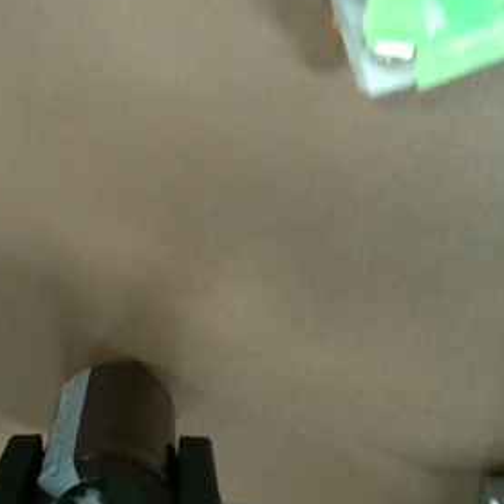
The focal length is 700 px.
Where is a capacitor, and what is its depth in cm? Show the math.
Position in the image: (105, 466)
Endpoints: (40, 468), (176, 468)
Apparent size = 176 − 40 = 136 px
Actual size ≈ 2.8 cm
Distance = focal length × actual size / apparent size = 700 × 2.8 / 136 = 14.4 cm
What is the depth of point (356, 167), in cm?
15.8
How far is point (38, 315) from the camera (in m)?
0.174
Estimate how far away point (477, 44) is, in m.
0.118
